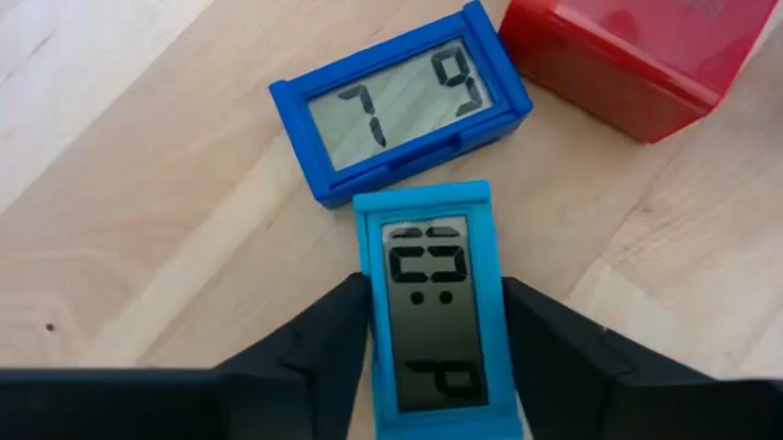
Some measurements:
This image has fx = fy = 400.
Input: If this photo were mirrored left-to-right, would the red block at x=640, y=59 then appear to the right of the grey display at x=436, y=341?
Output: No.
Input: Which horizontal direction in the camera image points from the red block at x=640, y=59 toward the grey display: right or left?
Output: Left.
